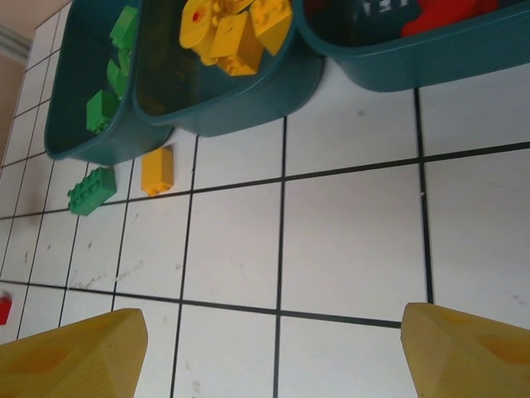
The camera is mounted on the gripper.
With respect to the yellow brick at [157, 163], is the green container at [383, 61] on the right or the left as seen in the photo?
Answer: right
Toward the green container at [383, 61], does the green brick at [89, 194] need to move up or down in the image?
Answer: up
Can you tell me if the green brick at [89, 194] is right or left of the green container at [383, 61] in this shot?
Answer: left
